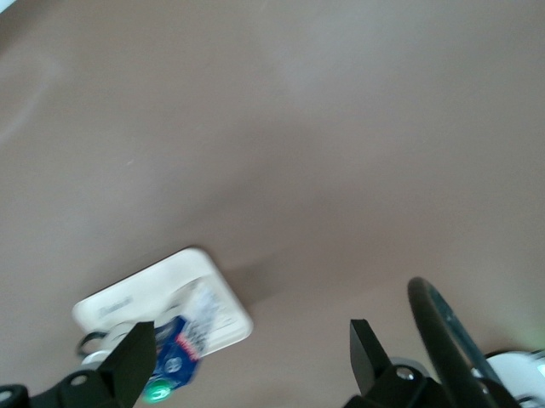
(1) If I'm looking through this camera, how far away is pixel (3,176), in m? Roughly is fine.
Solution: 0.58 m
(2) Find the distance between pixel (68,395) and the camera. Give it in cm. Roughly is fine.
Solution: 10 cm
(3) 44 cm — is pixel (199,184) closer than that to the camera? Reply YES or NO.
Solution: NO
